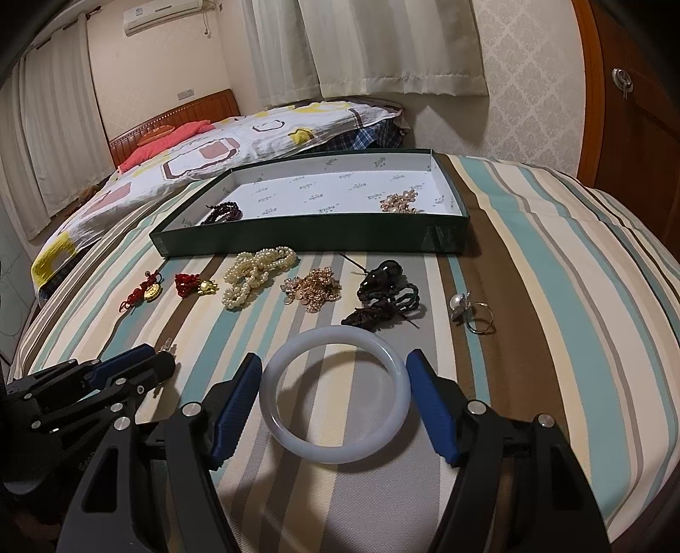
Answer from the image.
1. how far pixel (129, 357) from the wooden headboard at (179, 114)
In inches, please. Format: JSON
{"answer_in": 110.8}
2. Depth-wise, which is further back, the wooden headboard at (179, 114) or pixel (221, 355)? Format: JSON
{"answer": "wooden headboard at (179, 114)"}
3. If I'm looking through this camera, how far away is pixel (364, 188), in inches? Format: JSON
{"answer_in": 12.1}
